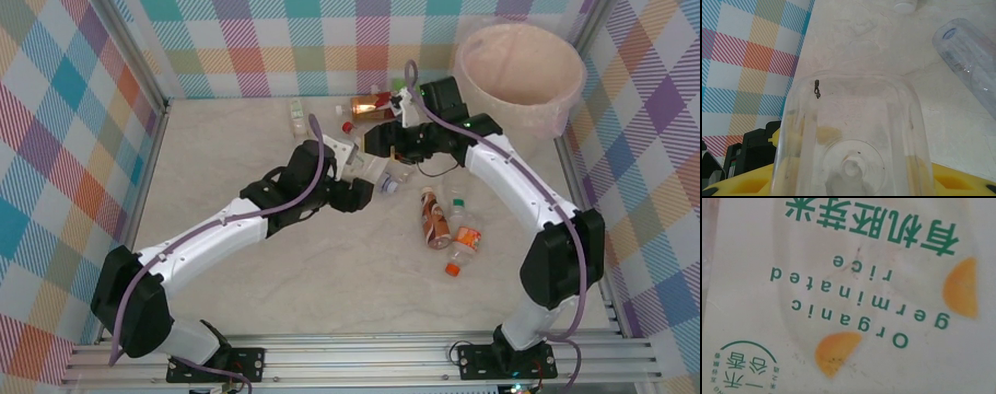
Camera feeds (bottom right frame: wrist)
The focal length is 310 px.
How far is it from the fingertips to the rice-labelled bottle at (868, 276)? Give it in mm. My estimate: 48 millimeters.
